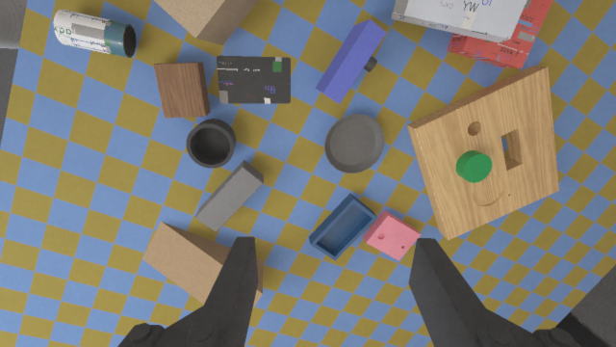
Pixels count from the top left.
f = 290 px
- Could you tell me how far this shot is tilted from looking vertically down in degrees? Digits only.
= 23
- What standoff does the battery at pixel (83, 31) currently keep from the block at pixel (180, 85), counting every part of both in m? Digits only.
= 0.027
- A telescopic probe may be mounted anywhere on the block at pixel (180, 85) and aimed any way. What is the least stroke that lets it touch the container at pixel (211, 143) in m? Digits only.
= 0.007
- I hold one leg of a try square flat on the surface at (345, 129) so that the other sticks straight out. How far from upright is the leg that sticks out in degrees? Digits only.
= 1
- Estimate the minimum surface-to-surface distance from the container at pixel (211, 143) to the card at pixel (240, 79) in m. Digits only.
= 0.021
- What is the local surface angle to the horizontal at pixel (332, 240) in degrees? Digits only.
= 0
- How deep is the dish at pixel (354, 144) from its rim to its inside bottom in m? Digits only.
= 0.009
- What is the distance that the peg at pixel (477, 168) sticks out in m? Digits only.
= 0.017
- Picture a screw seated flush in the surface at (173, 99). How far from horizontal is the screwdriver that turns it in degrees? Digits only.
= 90
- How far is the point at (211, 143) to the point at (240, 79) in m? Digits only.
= 0.086
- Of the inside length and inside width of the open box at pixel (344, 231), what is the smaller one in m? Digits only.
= 0.039
